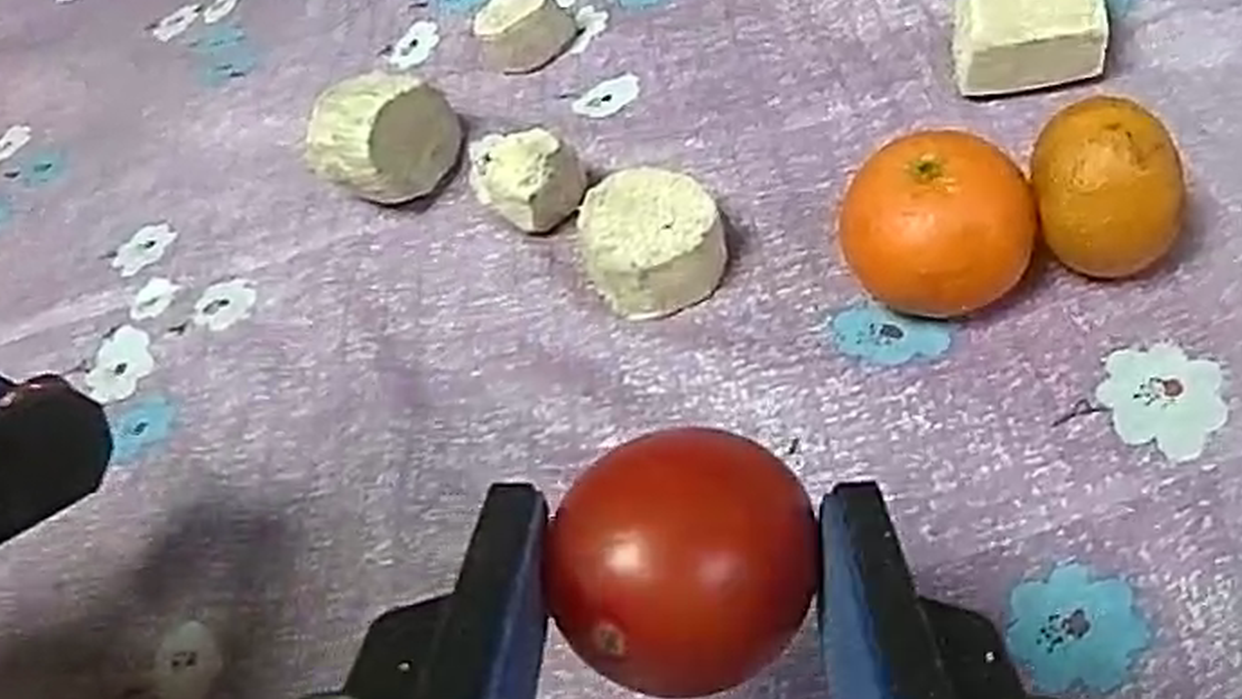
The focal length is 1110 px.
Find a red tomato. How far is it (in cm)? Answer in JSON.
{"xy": [683, 551], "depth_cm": 10.8}
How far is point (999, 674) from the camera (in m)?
0.085
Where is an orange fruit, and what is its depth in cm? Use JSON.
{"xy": [934, 217], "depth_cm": 18.7}
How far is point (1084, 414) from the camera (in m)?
0.175
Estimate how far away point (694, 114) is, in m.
0.267
